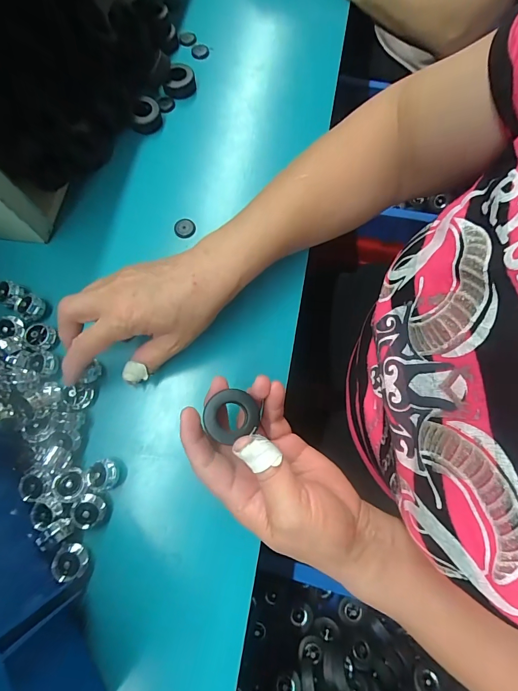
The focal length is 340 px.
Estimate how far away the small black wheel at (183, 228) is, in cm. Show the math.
Opposite edges: (173, 228), (196, 228)
True size ≈ 2.3 cm
Apparent size = 196 - 173 = 23 px
Distance from the camera = focal length × true size / apparent size = 340 × 2.3 / 23 = 34.0 cm
